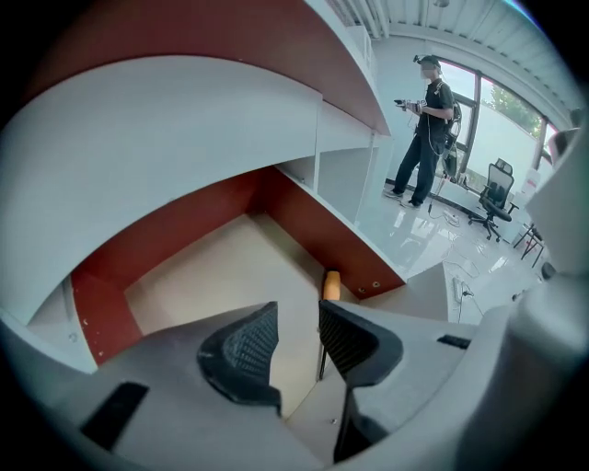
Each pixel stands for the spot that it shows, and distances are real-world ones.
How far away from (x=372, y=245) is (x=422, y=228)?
1.767 meters

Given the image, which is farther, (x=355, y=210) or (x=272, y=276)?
(x=355, y=210)

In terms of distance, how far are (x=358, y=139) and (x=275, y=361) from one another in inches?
20.84

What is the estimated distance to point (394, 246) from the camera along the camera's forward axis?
42.36 inches

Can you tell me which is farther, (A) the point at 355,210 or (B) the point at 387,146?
(B) the point at 387,146

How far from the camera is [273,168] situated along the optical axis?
0.207 metres

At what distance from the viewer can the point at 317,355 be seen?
15.9 centimetres

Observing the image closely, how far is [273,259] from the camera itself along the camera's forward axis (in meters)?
0.227

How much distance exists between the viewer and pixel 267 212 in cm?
27.0

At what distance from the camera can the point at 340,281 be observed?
0.781 ft

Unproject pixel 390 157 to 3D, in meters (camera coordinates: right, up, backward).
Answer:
(0.956, 0.768, -1.125)

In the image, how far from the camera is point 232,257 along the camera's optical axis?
20.9cm

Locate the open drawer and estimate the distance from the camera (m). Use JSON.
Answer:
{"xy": [213, 268], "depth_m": 0.190}

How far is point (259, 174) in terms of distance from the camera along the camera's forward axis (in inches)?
8.72

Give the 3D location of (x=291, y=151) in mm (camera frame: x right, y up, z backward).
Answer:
(-4, 83, -126)

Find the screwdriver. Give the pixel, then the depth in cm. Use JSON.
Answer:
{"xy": [330, 285], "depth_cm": 21.4}

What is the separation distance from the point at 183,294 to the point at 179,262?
0.168 feet

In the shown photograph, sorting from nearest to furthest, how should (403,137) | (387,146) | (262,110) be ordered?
(262,110) < (387,146) < (403,137)

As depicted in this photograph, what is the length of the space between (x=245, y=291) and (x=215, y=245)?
0.294 feet
